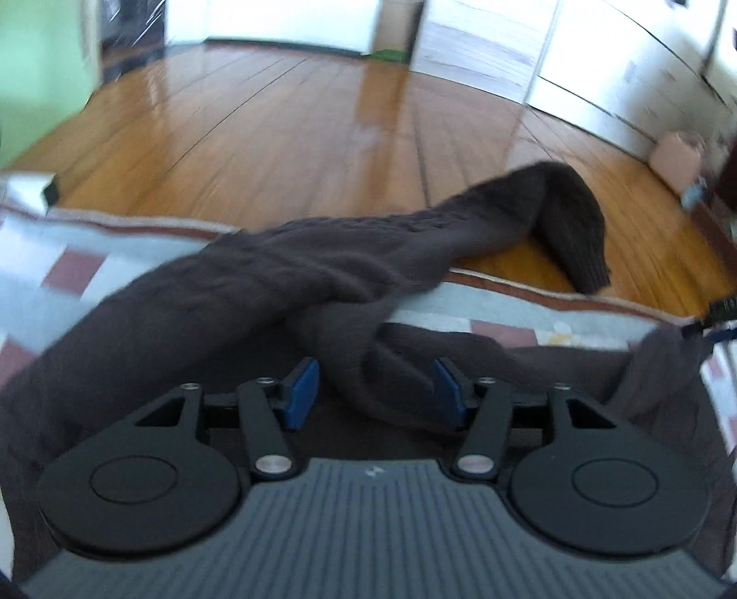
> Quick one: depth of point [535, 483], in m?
~0.053 m
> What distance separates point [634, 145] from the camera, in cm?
~107.5 cm
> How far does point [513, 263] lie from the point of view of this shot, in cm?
~38.9 cm
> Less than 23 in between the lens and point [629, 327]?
yes
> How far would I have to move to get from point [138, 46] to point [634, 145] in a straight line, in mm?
~2490 mm
